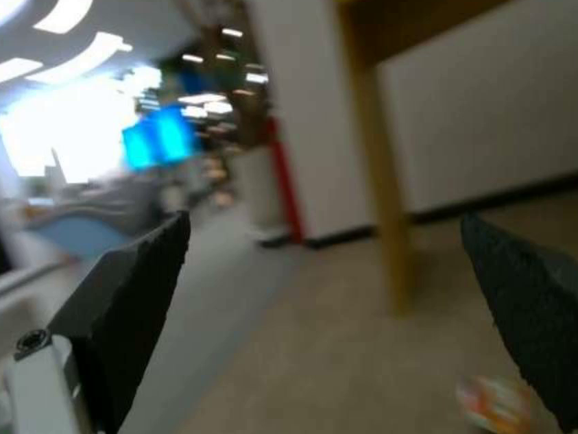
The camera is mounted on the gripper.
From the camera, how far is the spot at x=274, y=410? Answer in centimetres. The camera is 80.2 cm from the spot at x=274, y=410.
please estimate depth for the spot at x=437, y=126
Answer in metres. About 1.329 m from the camera.
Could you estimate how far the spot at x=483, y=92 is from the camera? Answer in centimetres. Approximately 123.7 cm.
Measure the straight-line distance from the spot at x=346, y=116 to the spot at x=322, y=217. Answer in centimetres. Roughly 37.7 cm in a straight line.
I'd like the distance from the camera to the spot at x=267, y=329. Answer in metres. About 1.167 m from the camera.
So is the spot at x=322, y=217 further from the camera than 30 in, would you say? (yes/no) Yes
